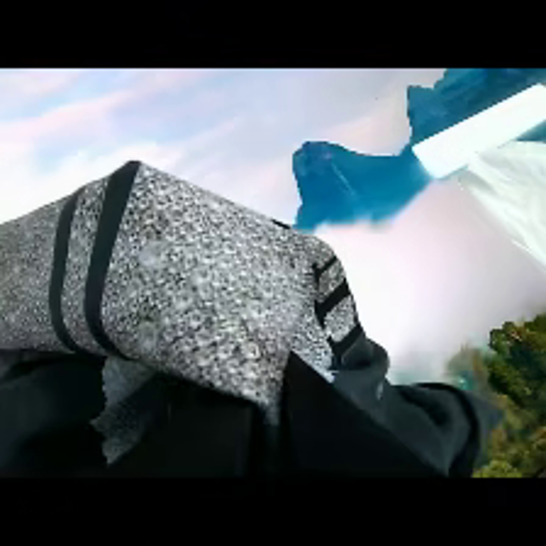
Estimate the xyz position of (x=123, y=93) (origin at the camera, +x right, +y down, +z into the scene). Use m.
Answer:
(-0.142, -0.203, 0.630)

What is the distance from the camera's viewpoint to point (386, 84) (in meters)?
0.69

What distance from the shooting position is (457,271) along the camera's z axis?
0.59 metres

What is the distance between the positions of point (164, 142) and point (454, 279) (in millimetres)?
330

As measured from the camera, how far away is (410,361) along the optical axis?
548 mm

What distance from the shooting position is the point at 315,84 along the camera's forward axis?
0.67 meters

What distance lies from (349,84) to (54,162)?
34.4 centimetres

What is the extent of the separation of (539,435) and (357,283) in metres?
0.21

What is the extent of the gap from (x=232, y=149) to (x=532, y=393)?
383 millimetres

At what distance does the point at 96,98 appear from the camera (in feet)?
2.04

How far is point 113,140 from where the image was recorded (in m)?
0.60

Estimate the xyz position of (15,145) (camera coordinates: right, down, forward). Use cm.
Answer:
(-23.8, -13.7, 58.3)

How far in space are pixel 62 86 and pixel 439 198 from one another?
420 mm

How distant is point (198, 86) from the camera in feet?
2.13

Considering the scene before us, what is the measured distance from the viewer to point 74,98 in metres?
0.62

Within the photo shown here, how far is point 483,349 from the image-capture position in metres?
0.57

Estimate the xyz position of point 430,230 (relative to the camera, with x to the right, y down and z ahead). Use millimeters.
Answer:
(182, -54, 609)

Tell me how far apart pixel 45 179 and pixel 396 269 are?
357mm
